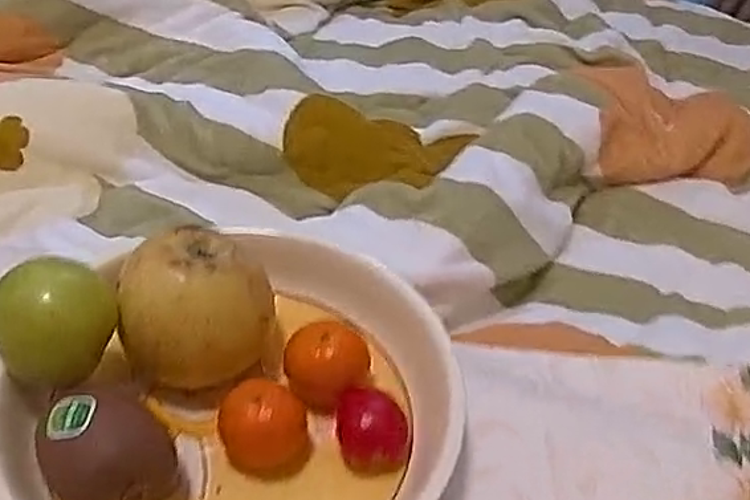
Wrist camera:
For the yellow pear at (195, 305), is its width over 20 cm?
no
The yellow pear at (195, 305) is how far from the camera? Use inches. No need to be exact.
Looks like 13 in.
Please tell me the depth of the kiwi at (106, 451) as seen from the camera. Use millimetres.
Depth: 300 mm.
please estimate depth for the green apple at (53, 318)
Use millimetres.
It's 317 mm away.
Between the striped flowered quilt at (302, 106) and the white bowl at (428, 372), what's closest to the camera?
Closer: the white bowl
